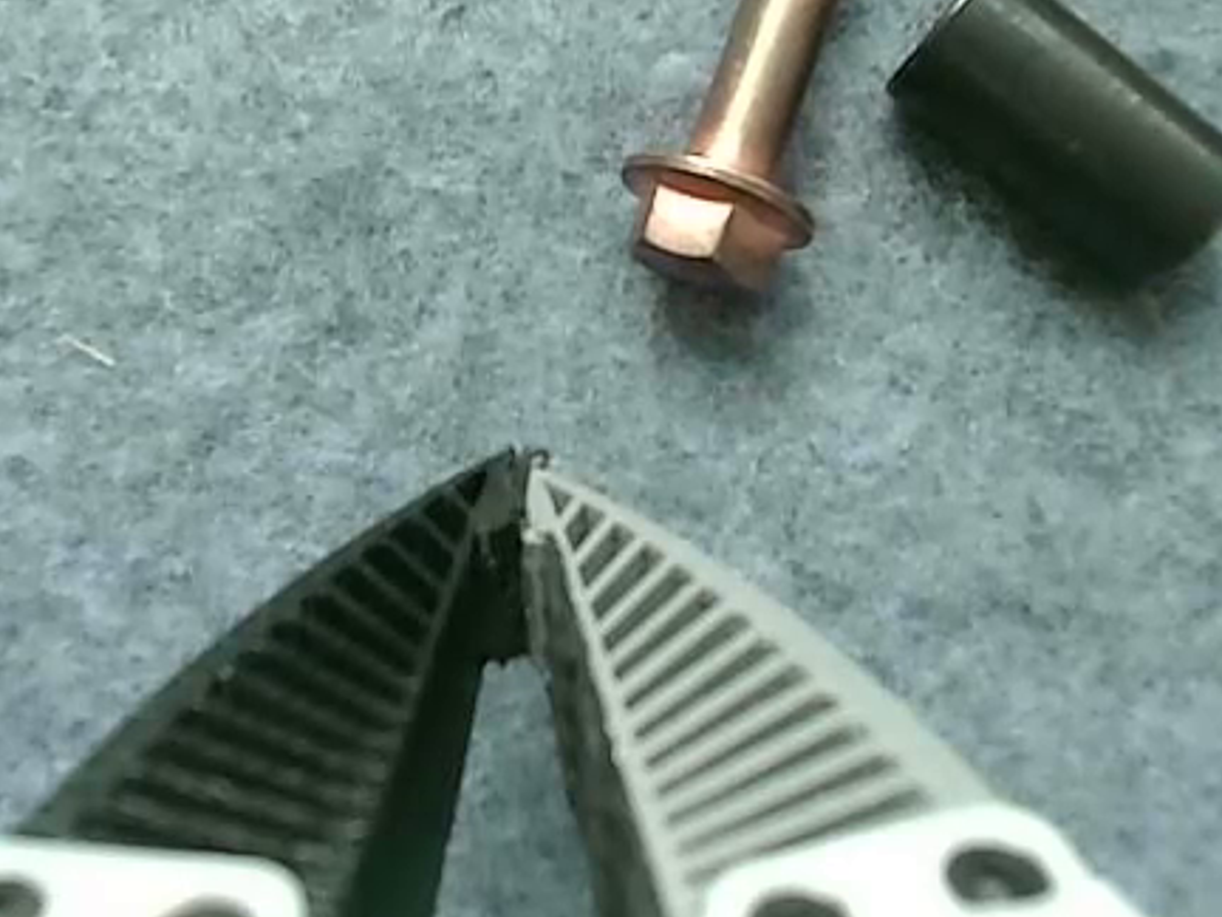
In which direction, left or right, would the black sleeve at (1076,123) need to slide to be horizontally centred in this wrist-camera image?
Left.
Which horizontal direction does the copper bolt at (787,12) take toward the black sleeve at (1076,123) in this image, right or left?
Right.
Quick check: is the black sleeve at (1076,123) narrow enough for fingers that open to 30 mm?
Yes.
